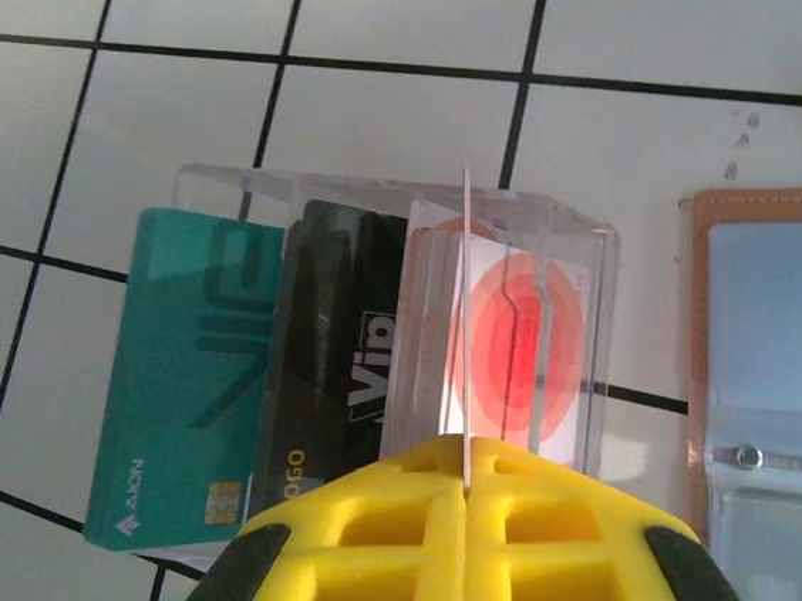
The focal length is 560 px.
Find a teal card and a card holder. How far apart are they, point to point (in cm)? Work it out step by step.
Teal card: at (188, 377), depth: about 14.5 cm
Card holder: at (801, 395), depth: about 15.8 cm
Difference in the image plane: about 16.7 cm
Depth difference = 15.8 - 14.5 = 1.3 cm
Straight-line distance = sqrt(difference in the image plane^2 + depth difference^2) = sqrt(16.7^2 + 1.3^2) = 16.8 cm
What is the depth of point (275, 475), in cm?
14.0
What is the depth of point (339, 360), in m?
0.15
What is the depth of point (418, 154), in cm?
20.5
